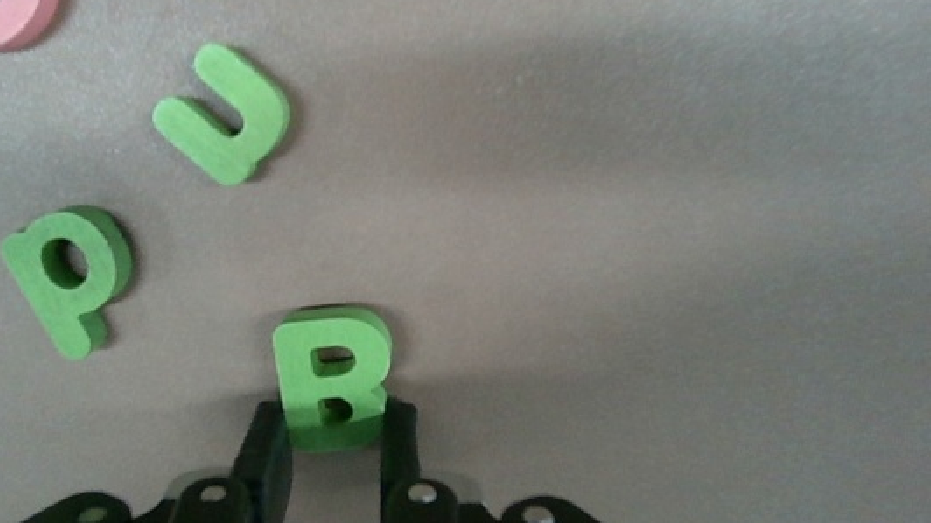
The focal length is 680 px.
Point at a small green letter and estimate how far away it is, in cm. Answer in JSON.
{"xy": [65, 299], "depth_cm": 15.3}
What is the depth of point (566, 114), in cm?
14.7
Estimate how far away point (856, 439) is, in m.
0.16
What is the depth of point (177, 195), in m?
0.15
